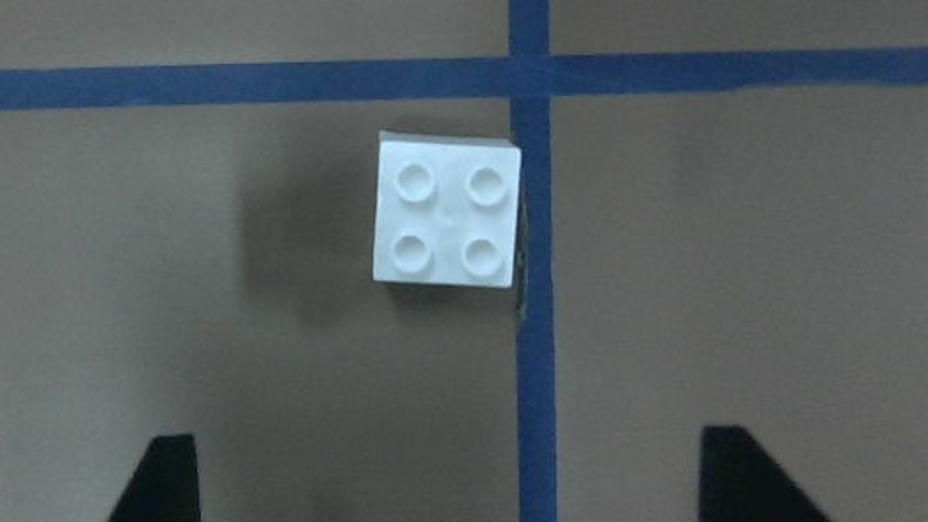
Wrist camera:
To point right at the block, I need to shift 0.1 inches right and 1.9 inches up.
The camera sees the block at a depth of 7.2 inches.
